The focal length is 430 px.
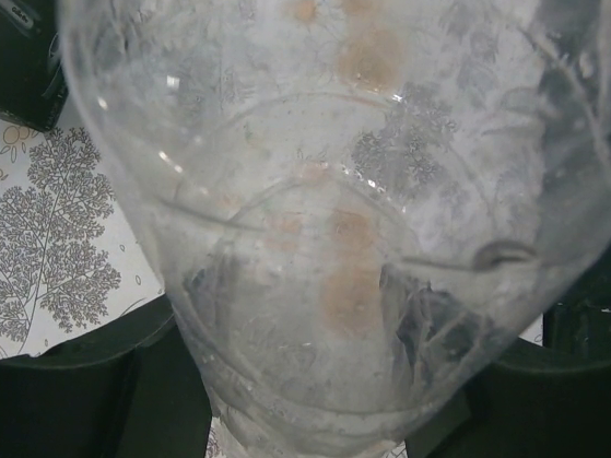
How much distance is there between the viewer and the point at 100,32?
0.254m

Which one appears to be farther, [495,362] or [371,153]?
[371,153]

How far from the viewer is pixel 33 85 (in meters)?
0.231

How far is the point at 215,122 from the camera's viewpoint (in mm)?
261

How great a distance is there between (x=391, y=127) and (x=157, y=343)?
0.217 m

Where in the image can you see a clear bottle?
(340,225)

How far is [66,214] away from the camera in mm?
256

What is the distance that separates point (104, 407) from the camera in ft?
0.209

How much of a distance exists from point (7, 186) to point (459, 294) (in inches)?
11.00

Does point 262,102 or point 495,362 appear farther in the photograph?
point 262,102

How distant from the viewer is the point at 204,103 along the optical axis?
0.262 meters

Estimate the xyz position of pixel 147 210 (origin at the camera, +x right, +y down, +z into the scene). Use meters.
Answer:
(-0.093, -0.011, 0.252)

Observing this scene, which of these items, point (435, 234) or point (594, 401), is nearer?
point (594, 401)

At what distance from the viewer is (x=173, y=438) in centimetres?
9.5

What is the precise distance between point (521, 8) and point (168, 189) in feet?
0.840

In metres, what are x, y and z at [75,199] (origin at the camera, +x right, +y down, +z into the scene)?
(-0.138, -0.018, 0.256)

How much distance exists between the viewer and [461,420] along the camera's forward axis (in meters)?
0.077

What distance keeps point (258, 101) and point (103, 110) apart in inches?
3.73
